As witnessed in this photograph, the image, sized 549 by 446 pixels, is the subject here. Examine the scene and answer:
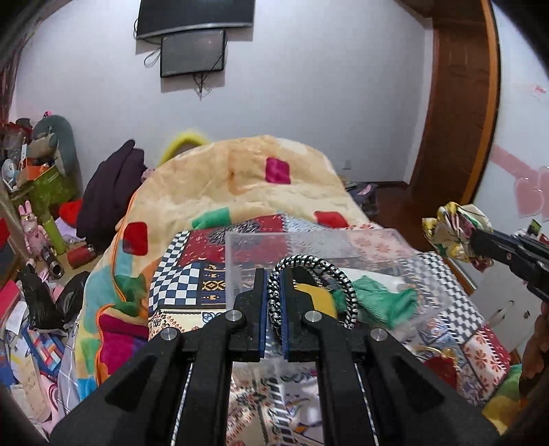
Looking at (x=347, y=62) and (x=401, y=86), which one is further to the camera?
(x=401, y=86)

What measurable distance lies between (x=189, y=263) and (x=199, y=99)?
48.26 inches

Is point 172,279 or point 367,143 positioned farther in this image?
point 367,143

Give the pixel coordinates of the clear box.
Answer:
(260, 247)

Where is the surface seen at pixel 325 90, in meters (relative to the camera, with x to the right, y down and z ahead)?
(0.370, -0.956, 1.297)

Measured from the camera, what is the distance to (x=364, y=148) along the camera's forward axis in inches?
66.02

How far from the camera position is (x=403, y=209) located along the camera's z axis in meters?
1.691

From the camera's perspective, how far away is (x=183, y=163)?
24.45 inches

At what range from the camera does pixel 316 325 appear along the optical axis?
0.238 ft

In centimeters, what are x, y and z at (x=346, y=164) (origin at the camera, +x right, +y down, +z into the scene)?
(63.2, -50.1, 173.4)

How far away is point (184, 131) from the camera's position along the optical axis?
1.221 metres

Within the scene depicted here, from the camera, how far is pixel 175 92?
1.048 metres

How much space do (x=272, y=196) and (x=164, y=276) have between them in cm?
35.5

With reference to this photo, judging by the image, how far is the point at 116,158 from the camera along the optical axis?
0.621 meters

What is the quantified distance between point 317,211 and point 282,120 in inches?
41.37

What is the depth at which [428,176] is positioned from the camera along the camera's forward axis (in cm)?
168.2

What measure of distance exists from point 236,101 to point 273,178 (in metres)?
0.899

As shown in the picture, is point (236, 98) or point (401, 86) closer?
point (236, 98)
